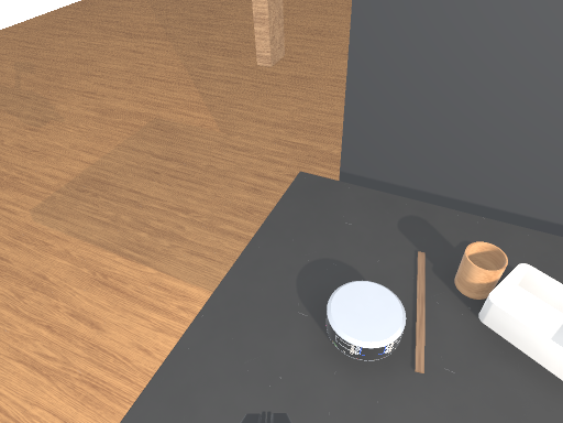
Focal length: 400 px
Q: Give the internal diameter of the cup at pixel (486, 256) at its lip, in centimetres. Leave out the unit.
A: 4.2
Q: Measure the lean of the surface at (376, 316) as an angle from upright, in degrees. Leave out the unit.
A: 90
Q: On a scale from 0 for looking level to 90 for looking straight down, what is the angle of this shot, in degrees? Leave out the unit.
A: 43
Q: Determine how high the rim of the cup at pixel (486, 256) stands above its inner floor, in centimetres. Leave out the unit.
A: 4.6
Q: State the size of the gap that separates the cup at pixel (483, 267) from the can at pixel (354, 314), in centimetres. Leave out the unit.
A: 9.0
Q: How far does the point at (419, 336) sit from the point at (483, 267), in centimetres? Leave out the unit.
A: 13.0
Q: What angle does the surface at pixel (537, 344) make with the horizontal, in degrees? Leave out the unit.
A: 90
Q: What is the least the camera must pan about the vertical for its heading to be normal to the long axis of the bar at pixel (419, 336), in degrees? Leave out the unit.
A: 75
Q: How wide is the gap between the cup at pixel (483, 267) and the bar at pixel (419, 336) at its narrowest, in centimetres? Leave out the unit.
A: 3.6
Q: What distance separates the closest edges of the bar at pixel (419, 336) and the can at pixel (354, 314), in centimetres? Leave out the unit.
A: 1.5
